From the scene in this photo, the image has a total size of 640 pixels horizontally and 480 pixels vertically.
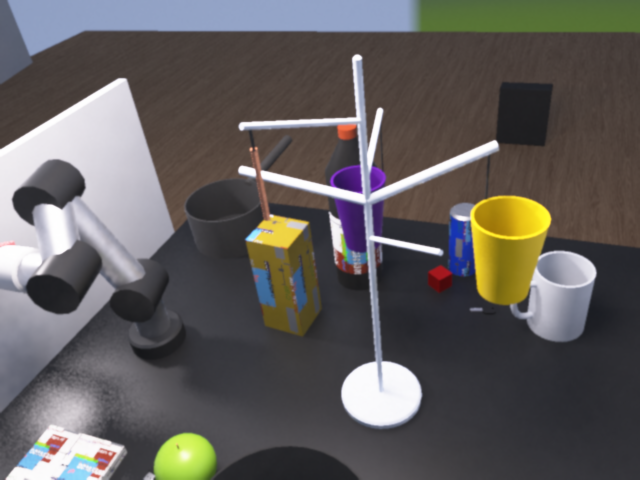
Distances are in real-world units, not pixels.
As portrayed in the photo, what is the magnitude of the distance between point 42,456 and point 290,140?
0.824 metres

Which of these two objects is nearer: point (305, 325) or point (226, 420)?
point (226, 420)

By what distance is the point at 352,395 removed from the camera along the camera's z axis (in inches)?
33.79

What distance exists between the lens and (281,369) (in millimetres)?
933

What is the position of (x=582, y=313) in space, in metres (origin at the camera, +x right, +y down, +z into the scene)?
(0.406, 0.114, 0.889)

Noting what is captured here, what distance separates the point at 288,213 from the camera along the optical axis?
1309 millimetres

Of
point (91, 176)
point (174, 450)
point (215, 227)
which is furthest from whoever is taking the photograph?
point (91, 176)

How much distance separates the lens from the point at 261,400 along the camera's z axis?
887 millimetres

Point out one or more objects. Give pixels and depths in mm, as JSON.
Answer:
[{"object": "mug", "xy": [559, 302], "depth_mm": 871}, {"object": "cup", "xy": [507, 255], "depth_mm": 634}]

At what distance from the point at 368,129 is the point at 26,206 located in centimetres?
286.3

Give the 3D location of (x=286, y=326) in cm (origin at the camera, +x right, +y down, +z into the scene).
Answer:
(-5.8, 14.9, 99.2)

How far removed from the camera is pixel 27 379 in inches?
45.80

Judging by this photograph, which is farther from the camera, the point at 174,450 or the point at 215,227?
the point at 215,227

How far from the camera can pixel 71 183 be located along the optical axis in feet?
2.768

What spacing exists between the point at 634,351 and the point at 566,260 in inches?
6.65

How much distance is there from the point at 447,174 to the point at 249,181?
1921 mm

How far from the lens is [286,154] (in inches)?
132.57

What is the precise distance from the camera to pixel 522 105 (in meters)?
3.021
